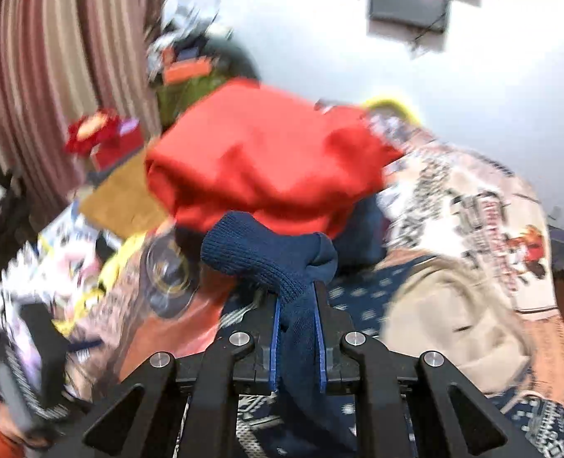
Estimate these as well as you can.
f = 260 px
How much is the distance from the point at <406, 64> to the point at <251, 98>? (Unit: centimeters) Approx. 120.4 cm.
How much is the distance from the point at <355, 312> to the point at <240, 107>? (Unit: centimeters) Approx. 25.0 cm.
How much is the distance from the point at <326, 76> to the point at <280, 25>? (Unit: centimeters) Approx. 44.0 cm.
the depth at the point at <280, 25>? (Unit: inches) Approx. 46.0 in.
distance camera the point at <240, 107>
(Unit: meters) Approx. 0.259 m.
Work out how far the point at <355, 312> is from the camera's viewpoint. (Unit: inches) Approx. 9.4 in.
